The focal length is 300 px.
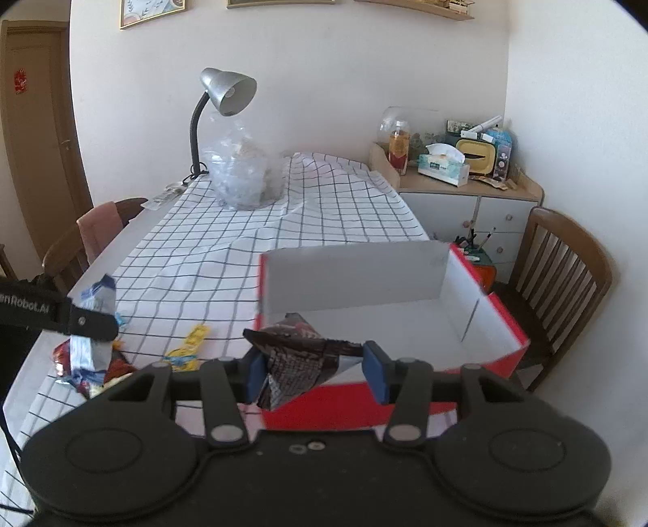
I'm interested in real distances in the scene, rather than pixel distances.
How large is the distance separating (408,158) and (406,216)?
0.315 meters

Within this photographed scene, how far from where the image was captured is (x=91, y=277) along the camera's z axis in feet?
1.786

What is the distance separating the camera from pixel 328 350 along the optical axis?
122 mm

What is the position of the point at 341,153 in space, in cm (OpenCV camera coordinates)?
(8.8, -48.0, 111.3)

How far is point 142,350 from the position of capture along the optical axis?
39.3 cm

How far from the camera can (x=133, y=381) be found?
7.2 cm

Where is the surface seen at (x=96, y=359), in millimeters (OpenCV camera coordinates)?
(-147, 55, 154)

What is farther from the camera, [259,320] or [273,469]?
[259,320]

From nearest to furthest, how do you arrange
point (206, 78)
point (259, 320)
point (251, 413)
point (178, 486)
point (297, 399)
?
point (178, 486), point (297, 399), point (259, 320), point (251, 413), point (206, 78)

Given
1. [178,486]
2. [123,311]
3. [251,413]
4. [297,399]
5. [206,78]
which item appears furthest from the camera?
[206,78]

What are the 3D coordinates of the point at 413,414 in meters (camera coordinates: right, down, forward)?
(0.022, 0.032, 0.063)

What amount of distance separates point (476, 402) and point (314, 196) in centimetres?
84.0

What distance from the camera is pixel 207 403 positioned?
0.218 feet

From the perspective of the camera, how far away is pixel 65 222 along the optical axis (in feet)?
6.205

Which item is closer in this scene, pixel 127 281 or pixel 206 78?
pixel 127 281

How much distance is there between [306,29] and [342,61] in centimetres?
18.5

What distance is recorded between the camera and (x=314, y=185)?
90.8 centimetres

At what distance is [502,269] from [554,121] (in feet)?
2.053

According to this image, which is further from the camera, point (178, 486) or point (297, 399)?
point (297, 399)

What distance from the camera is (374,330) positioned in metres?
0.434

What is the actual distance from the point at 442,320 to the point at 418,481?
1.428 feet

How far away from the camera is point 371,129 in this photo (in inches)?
41.79

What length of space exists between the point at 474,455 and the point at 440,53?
51.65 inches
